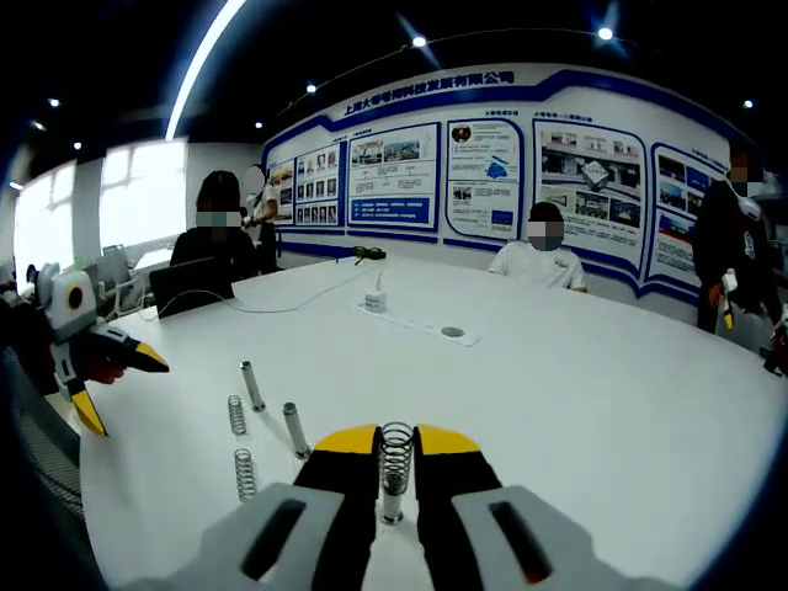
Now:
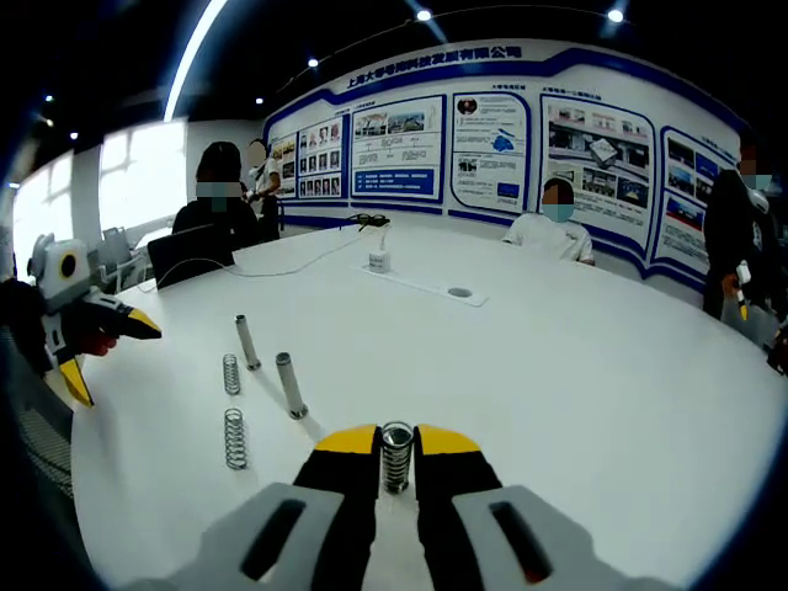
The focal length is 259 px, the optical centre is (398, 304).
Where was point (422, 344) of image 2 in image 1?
[417, 386]
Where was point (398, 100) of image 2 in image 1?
[394, 128]
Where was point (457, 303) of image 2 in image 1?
[450, 343]
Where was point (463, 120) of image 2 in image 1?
[458, 147]
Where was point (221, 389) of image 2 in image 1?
[227, 428]
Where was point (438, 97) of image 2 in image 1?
[433, 125]
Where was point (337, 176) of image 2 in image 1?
[334, 204]
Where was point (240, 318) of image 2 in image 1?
[246, 364]
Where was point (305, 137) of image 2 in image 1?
[303, 163]
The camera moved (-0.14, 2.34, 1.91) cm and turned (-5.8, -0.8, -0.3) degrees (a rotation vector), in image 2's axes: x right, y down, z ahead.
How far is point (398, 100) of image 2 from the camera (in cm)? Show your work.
Match in image 1: (394, 128)
Lens distortion: too large to triangulate
Depth ≈ 202.5 cm
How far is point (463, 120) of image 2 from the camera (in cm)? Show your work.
Match in image 1: (458, 147)
Lens distortion: too large to triangulate
Depth ≈ 176.8 cm
